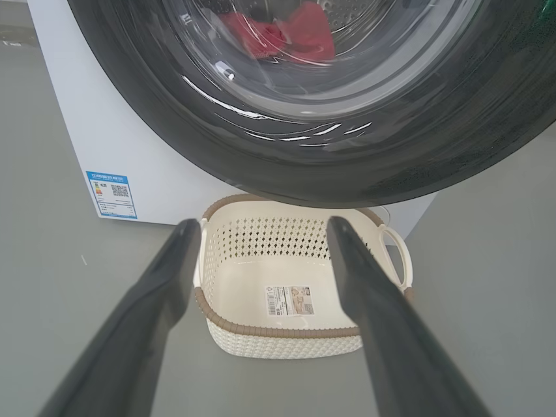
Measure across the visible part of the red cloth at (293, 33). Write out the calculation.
True span ≈ 12.8 cm
Endpoints: (240, 42), (330, 28)
Apparent span = √((330 - 240)² + (42 - 28)²) = 91 px
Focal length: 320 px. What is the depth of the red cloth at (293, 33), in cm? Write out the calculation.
Depth = focal length × true span / apparent span = 320 × 12.8 / 91 = 45.0 cm
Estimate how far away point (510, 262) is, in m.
0.683
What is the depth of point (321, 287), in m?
0.579
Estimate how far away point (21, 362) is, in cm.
43.6
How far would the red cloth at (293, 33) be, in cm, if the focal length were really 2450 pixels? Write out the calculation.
Depth = focal length × true span / apparent span = 2450 × 12.8 / 91 = 344.6 cm
